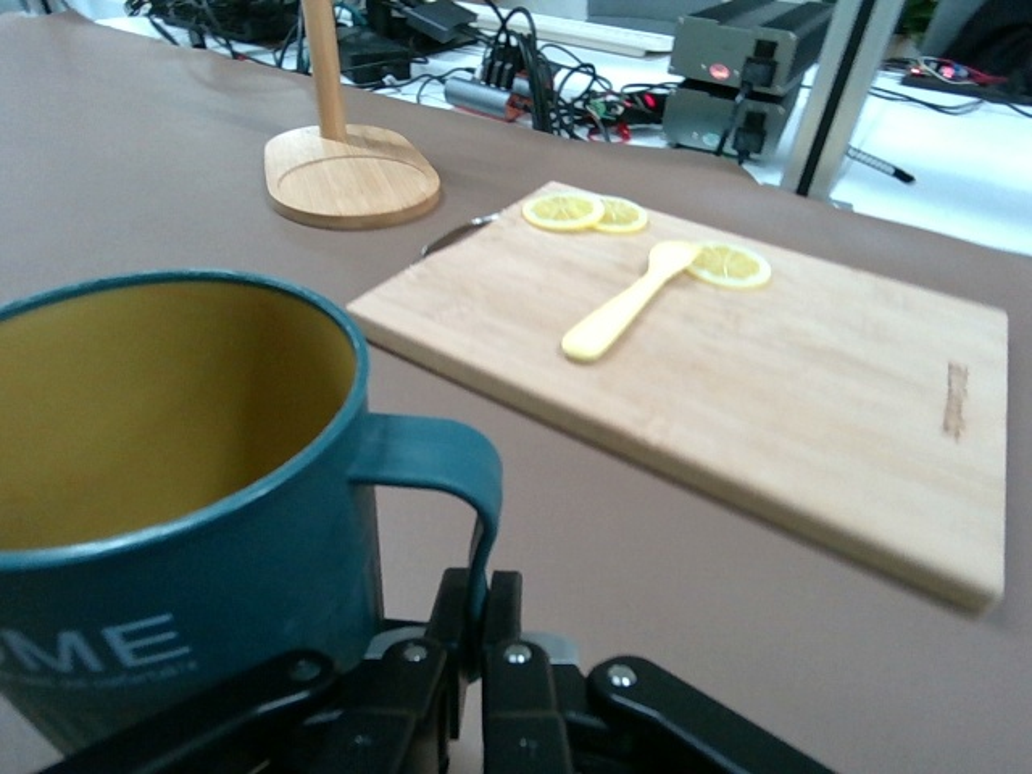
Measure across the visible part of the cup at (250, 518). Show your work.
True size: about 7.9 cm
Edge pixels: (250, 274), (250, 665)
Apparent size = 665 - 274 = 391 px
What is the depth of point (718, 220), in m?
0.476
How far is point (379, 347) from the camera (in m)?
0.352
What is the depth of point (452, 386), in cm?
32.9
